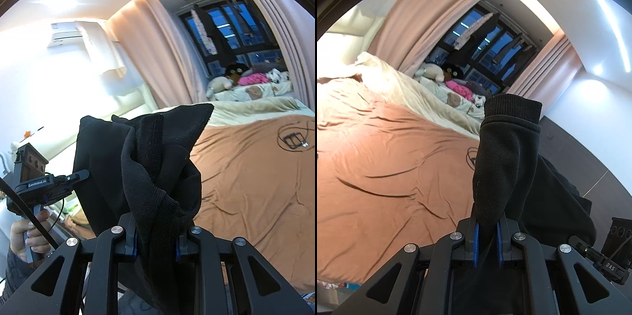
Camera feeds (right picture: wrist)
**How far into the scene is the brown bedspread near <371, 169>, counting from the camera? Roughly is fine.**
Roughly 0.46m

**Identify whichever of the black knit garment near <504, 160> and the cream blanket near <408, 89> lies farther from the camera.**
The cream blanket

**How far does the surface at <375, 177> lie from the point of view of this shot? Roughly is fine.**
Roughly 0.45m

